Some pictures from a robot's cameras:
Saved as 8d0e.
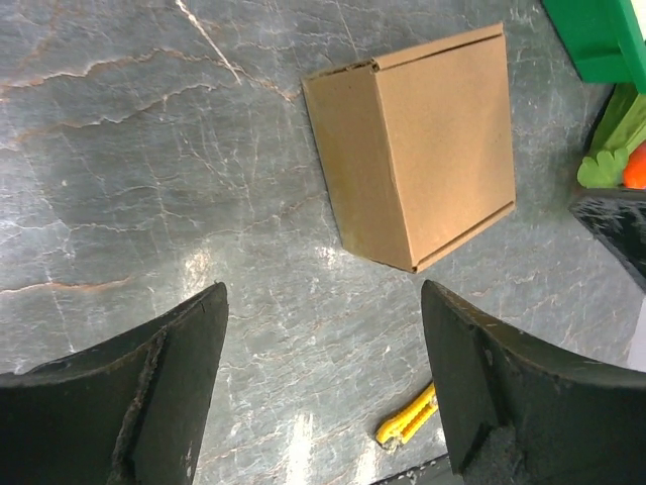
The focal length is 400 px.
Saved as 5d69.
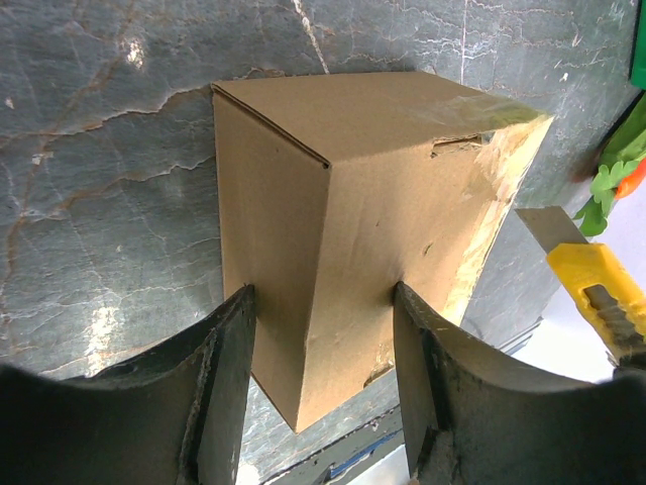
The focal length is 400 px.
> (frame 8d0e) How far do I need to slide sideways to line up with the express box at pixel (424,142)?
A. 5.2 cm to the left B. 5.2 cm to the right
B
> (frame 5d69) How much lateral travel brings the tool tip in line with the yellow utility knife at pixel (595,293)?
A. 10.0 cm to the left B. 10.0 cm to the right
B
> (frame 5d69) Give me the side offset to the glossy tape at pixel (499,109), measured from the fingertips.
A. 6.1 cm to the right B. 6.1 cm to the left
A
